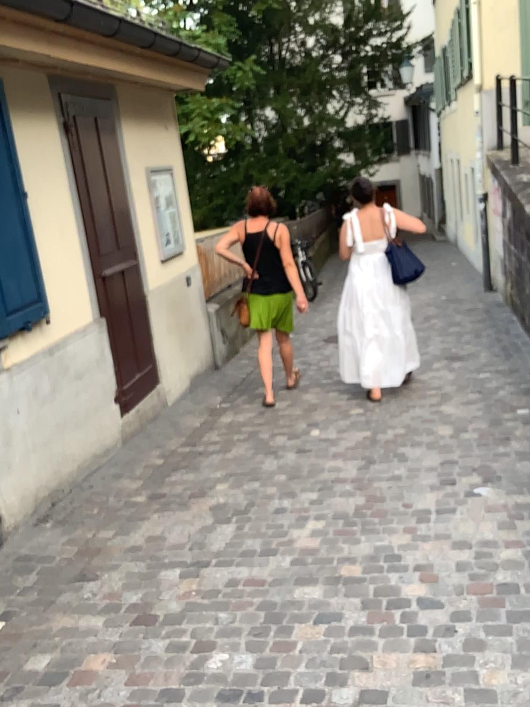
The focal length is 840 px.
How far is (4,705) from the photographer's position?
2708mm

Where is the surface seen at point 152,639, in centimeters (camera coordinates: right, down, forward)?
(-40, 103, 302)

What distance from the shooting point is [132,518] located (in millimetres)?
4313

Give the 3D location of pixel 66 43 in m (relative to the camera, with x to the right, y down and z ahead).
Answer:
(-1.05, -1.65, 4.53)

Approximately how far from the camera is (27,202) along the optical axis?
15.0 feet

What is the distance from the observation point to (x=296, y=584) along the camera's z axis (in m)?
3.33

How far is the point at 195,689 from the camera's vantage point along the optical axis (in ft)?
8.74

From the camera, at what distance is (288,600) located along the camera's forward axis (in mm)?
3204

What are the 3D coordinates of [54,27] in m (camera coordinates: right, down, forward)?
(-1.07, -1.67, 4.35)

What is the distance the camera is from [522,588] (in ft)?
10.0

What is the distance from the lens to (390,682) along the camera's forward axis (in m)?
2.57

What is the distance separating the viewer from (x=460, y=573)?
324 cm
